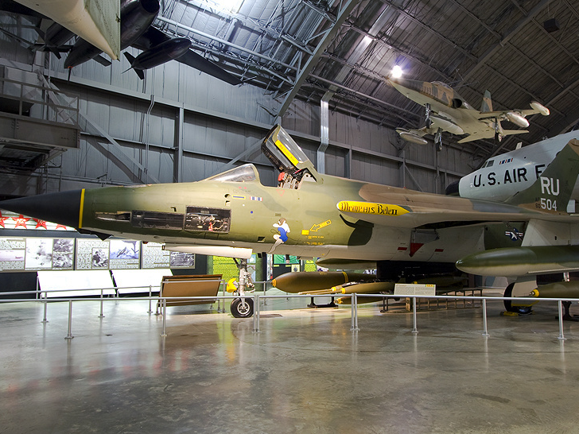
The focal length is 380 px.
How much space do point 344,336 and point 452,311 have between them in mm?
4542

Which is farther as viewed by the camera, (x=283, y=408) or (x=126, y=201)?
(x=126, y=201)

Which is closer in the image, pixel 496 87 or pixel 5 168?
pixel 5 168

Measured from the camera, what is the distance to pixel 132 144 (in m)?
15.4

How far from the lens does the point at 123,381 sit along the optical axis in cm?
405

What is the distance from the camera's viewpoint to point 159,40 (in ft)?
39.5

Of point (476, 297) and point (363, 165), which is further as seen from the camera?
point (363, 165)

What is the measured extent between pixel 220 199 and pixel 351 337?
3411 millimetres

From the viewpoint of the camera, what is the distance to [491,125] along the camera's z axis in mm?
15655

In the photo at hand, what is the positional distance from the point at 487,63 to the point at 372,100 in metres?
6.17

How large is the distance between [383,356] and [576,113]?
85.3ft

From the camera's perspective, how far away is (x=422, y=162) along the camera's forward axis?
78.9 ft

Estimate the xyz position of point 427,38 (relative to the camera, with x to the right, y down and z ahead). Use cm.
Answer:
(649, -831, 1757)

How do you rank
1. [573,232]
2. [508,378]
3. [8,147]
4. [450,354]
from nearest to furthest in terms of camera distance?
1. [508,378]
2. [450,354]
3. [573,232]
4. [8,147]

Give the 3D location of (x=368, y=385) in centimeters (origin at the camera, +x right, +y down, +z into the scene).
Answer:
(80, 169, 371)

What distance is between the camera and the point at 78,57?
439 inches

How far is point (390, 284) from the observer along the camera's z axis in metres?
9.62

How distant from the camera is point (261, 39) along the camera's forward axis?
53.7 feet

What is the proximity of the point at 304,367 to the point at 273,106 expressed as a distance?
15.7 meters

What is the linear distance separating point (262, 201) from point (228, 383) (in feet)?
13.7

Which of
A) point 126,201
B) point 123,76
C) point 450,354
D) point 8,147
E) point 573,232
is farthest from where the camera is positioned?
point 123,76

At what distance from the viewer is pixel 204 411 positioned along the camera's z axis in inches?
125

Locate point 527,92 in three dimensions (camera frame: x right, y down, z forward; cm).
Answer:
(1378, -717, 2107)
